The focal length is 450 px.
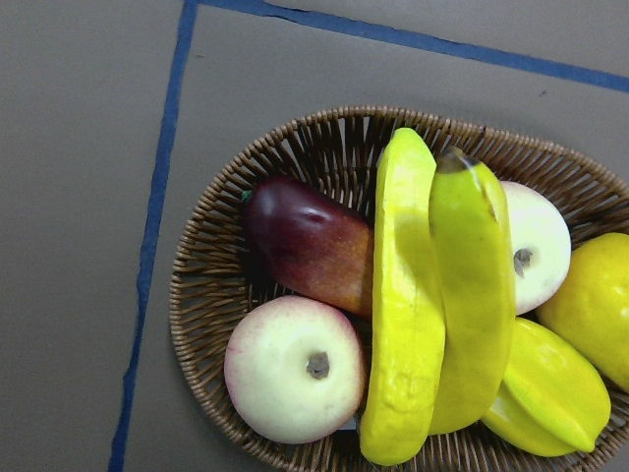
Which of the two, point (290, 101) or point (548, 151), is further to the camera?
point (290, 101)

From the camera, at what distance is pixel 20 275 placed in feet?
0.98

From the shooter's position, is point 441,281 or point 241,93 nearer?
point 441,281

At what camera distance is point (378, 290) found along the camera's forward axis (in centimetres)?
22.4

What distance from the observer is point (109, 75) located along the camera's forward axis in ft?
0.96

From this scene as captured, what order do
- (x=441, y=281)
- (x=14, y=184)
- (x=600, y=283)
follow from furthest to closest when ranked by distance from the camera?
(x=14, y=184)
(x=600, y=283)
(x=441, y=281)

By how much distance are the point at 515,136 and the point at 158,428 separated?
0.30m

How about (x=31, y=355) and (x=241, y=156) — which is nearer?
(x=241, y=156)

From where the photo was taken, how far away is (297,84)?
29.9 cm

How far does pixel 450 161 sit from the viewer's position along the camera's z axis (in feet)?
0.63

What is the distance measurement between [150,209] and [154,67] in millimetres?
92

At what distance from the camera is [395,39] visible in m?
0.30

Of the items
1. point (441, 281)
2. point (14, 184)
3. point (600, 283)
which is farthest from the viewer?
point (14, 184)

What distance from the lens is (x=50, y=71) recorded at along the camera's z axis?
0.29m

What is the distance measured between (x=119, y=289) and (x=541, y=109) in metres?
0.31

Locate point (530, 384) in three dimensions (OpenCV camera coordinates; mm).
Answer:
(120, 84, 253)

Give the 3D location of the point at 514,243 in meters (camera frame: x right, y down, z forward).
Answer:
(0.103, 0.005, 0.236)

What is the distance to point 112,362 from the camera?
0.31m

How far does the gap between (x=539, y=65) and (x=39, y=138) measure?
33.4 centimetres

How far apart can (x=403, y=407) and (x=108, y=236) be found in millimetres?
213

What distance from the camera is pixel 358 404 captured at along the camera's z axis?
9.56 inches

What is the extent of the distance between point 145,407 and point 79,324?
7.2cm

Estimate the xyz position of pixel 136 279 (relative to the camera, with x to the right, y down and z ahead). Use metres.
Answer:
(-0.120, 0.030, 0.303)
